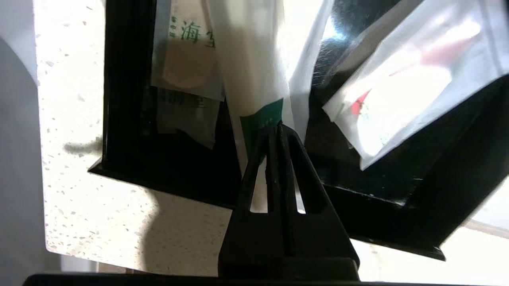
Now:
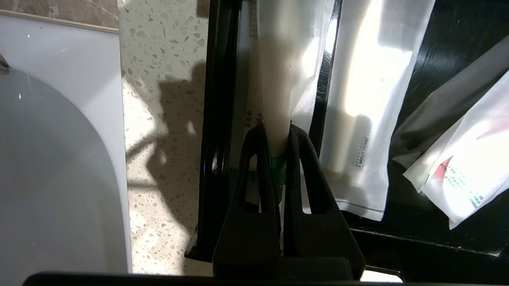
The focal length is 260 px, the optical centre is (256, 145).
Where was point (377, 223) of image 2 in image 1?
hidden
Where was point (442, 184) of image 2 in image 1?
[356, 121]
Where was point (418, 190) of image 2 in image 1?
[332, 121]
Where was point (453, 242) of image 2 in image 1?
[366, 190]
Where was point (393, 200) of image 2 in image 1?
[316, 143]
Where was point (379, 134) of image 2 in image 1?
[302, 61]
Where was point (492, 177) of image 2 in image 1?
[399, 115]
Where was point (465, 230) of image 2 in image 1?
[378, 179]
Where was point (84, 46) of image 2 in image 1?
out of view
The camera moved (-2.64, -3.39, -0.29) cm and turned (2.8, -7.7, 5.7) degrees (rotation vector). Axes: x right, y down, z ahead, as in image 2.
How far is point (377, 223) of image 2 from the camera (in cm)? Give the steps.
Match in image 1: hidden, so can't triangulate
Estimated depth ≈ 17.5 cm
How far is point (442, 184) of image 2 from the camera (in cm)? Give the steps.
Match in image 1: (356, 121)
Lens distortion: small
With the camera's turn undone = (356, 121) rotated by (-2.8, 7.7, -5.7) degrees = (395, 120)
Shift in y = 120 − 184 = -64 px
Pixels from centre = 120 − 145 = -25 px
Depth = (focal length × move down − pixels from centre × move ahead) / shift = (260 × (-3.39) − (-25) × (-0.29)) / (-64) = (-881.4 − 7.25) / (-64) = -888.65 / (-64) = 13.9 cm
